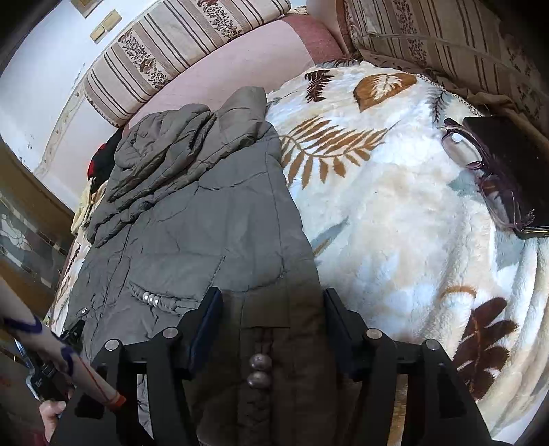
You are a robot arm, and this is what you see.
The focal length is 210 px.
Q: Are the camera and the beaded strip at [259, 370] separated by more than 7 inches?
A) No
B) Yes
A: A)
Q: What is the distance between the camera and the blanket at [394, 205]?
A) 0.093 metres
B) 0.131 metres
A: B)
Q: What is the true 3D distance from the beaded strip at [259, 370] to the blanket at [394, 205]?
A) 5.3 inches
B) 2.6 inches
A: A)
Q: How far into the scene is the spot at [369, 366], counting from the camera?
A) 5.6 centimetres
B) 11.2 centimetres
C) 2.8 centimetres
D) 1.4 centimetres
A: A)
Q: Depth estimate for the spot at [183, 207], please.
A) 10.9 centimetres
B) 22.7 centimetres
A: B)
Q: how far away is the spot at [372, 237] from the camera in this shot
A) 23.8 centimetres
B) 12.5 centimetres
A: B)
